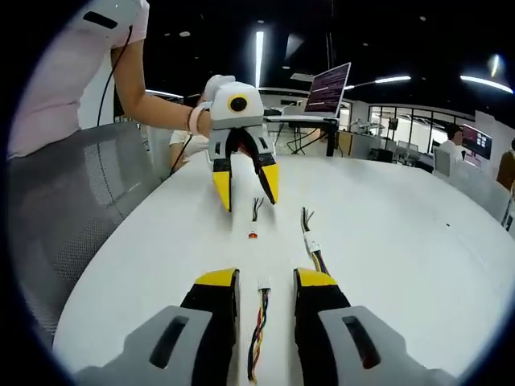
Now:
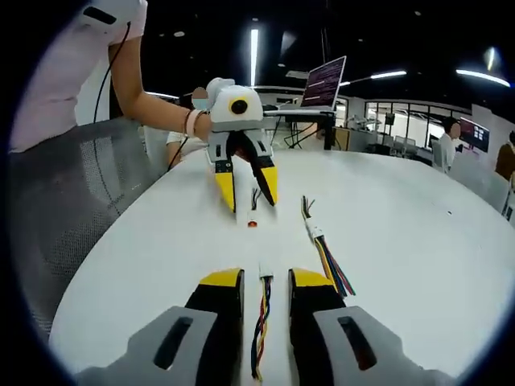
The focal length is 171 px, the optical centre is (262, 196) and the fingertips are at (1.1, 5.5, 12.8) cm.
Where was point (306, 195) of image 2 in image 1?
[306, 206]
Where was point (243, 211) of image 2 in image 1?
[243, 221]
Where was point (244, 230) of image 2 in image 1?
[243, 241]
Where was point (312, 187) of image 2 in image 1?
[313, 195]
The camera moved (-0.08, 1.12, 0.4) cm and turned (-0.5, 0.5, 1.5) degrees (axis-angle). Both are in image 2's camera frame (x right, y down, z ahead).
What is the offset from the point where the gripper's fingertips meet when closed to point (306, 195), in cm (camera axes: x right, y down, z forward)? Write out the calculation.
Same point in image 1: (306, 206)
Lens distortion: small
Corrected for the turn = (306, 206) rotated by (0.5, -0.5, -1.5) degrees = (305, 203)
Parallax in y = 203 - 195 = 8 px, too small to triangulate
Estimated depth ≈ 25.6 cm
Right of the camera = (x - centre x) · depth / focal length = (306 - 262) · 25.6 / 171 = 6.6 cm
Down from the camera = (y - centre y) · depth / focal length = (195 - 196) · 25.6 / 171 = -0.1 cm
Offset = (right, down, depth) - fingertips = (6.6, -0.1, 25.6) - (1.1, 5.5, 12.8) = (5.5, -5.6, 12.8) cm
Between the fingers? no
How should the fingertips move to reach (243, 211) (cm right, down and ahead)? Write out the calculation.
Same point in image 1: (243, 221)
Lens distortion: small
Corrected for the turn = (243, 221) rotated by (0.5, -0.5, -1.5) degrees = (242, 220)
Parallax in y = 220 - 211 = 9 px, too small to triangulate
Estimated depth ≈ 21.0 cm
Right of the camera = (x - centre x) · depth / focal length = (243 - 262) · 21.0 / 171 = -2.3 cm
Down from the camera = (y - centre y) · depth / focal length = (211 - 196) · 21.0 / 171 = 1.8 cm
Offset = (right, down, depth) - fingertips = (-2.3, 1.8, 21.0) - (1.1, 5.5, 12.8) = (-3.4, -3.7, 8.2) cm
Between the fingers? no
